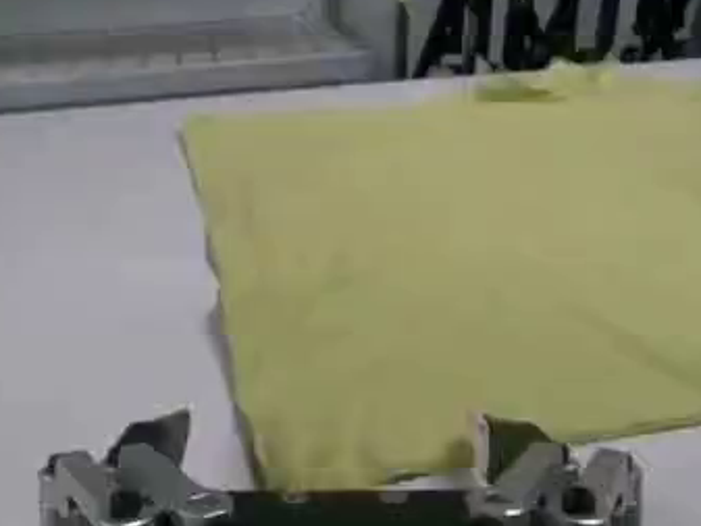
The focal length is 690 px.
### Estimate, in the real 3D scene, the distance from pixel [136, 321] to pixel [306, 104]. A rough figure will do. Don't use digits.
fourteen inches

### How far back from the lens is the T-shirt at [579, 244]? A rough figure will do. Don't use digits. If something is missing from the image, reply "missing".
fifteen inches

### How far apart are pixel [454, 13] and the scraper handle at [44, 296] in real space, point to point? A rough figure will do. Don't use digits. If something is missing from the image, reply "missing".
missing

